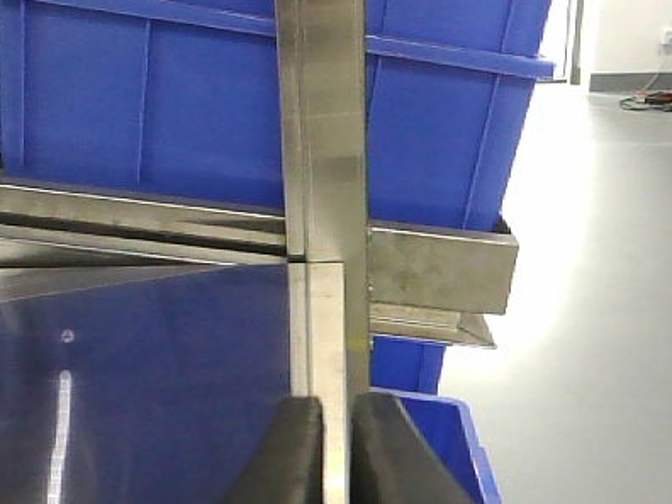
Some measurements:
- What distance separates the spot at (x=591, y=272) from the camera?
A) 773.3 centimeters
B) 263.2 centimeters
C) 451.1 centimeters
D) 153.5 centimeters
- B
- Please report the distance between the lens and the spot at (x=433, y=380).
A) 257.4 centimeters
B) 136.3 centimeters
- B
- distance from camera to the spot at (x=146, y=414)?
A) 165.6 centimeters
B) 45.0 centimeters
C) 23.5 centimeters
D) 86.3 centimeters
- B
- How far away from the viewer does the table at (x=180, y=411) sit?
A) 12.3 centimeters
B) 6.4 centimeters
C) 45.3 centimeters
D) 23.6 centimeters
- C
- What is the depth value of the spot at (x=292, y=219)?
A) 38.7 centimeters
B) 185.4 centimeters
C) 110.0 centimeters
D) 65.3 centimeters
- D
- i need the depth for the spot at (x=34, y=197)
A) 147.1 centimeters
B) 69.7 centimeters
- B
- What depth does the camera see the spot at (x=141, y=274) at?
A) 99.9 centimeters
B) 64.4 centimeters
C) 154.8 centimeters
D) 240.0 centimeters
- B
